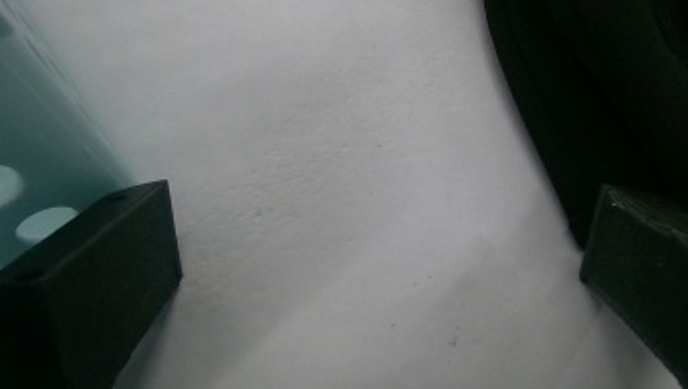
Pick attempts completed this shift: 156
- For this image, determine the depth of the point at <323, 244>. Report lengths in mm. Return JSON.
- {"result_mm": 100}
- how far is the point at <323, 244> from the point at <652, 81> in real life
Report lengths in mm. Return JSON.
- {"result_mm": 77}
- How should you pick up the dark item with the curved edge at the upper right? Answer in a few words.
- Grip its edge gently, lift slowly.
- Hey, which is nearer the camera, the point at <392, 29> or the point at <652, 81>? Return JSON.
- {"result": "point at <652, 81>"}
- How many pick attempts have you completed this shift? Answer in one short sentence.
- I have completed 156 pick attempts this shift.
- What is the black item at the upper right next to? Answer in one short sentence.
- The black item is next to your right gripper jaw.
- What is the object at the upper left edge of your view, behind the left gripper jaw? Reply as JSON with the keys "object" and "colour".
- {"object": "plastic basket or bin with holes", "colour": "teal"}
